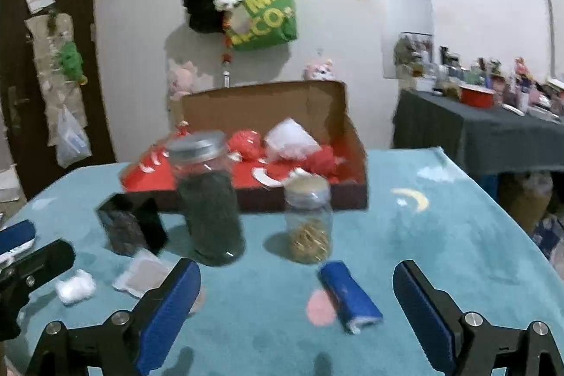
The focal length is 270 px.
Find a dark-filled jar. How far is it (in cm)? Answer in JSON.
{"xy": [200, 162], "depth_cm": 20.8}
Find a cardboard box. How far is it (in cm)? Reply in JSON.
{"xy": [317, 106], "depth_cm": 51.8}
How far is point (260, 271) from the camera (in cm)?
24.8
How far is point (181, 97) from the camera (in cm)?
52.6
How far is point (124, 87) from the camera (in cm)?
133.8
